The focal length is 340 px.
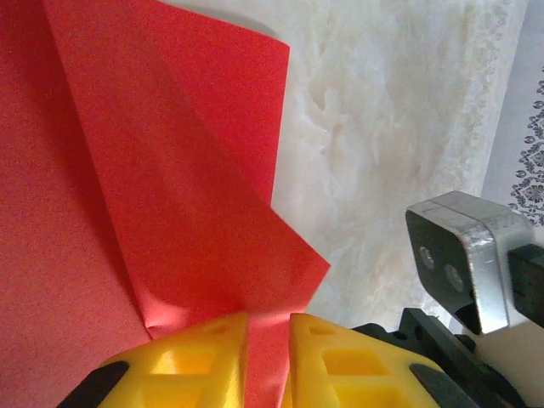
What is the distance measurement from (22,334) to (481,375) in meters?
0.150

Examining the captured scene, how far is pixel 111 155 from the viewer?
65mm

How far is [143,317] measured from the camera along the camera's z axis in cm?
8.6

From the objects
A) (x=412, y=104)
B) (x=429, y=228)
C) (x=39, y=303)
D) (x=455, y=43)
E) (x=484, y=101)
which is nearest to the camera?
(x=39, y=303)

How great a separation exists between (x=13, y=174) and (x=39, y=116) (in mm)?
12

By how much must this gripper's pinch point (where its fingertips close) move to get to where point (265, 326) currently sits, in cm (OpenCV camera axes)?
(-0.1, 0.0, 0.2)

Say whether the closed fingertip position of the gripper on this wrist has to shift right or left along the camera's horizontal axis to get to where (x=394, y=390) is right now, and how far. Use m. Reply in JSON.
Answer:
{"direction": "right", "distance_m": 0.021}

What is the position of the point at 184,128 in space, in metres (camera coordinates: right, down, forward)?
(-0.017, -0.017, 0.071)

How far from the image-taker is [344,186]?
166 millimetres

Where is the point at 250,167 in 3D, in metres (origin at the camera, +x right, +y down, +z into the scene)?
(-0.005, -0.011, 0.094)

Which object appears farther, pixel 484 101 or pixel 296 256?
pixel 484 101

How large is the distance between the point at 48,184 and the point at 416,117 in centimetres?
22.4

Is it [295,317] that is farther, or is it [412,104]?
[412,104]

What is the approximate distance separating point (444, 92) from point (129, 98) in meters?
0.275

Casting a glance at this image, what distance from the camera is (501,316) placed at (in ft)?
0.357

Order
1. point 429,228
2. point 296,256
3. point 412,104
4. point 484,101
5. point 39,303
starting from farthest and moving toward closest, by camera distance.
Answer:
point 484,101, point 412,104, point 429,228, point 296,256, point 39,303

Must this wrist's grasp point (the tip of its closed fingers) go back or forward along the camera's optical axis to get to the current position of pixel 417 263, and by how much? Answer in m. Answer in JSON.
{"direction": "forward", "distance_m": 0.052}

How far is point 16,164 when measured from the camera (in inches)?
2.45

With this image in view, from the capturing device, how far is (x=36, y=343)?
7.1 cm

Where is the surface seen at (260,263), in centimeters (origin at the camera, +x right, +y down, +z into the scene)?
(-0.2, 1.5, 8.7)

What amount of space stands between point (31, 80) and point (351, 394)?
0.081m

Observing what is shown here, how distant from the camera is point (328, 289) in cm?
17.6

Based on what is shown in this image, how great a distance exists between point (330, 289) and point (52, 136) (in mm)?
148

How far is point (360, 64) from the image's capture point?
15.3 centimetres

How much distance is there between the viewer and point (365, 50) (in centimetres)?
15.5

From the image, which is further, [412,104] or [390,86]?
[412,104]

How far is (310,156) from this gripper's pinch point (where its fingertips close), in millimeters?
73
